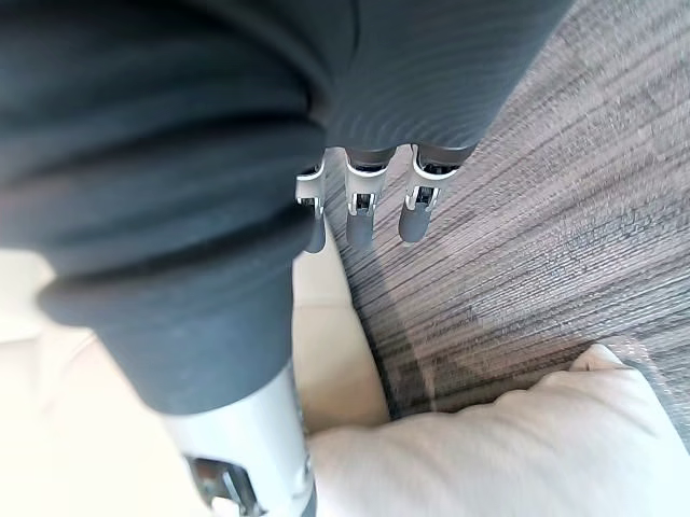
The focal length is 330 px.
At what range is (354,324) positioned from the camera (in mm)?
520

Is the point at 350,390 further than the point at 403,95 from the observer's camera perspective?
Yes

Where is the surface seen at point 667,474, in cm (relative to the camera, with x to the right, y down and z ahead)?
(25.8, 15.9, 24.8)

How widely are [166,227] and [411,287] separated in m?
0.444

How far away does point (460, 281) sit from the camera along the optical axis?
1.376ft

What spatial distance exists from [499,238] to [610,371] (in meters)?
0.168

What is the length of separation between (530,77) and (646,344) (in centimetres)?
30.0

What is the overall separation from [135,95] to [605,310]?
0.399 meters

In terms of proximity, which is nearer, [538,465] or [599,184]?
[538,465]

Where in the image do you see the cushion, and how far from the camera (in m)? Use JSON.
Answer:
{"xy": [518, 442], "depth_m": 0.277}

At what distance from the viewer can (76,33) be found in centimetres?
3.6

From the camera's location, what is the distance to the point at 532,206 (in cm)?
36.3

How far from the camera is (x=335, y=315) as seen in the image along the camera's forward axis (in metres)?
0.501

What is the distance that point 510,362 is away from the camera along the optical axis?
1.232 ft

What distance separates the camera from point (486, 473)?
0.257 metres

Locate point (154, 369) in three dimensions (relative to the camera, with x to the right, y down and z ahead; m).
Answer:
(-0.036, 0.019, 0.064)

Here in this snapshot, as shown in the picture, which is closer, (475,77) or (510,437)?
(475,77)

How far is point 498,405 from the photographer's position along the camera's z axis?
325 mm
